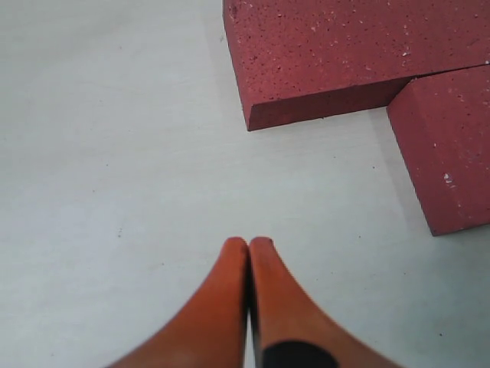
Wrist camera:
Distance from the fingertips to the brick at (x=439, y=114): 241 millimeters.
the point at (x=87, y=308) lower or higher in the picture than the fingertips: Lower.
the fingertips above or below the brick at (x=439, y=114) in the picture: Below.
